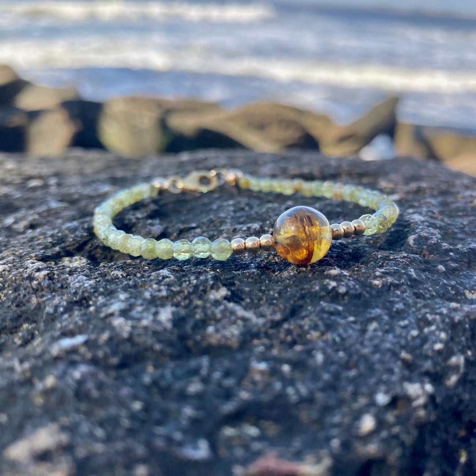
Which is the bigger of the two objects in reality, the gold clasp at [199, 181] or the bracelet at [288, 229]?
=> the bracelet
How wide must the gripper open to fit around the amber bead at [302, 235]?
=> about 1 cm
How far from the camera would you say the amber bead at [302, 235] is?
=> about 12 cm
Seen from the camera, which is farther off, the gold clasp at [199, 181] or the bracelet at [288, 229]?
=> the gold clasp
